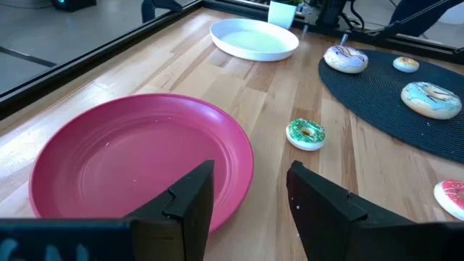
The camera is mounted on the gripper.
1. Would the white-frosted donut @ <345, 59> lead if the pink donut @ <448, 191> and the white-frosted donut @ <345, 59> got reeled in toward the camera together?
no
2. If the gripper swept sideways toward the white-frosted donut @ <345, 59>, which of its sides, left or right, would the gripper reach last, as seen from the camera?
right
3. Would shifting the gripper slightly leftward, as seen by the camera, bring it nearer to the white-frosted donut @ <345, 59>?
no
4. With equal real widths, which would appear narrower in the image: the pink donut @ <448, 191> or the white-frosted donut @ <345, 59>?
the white-frosted donut
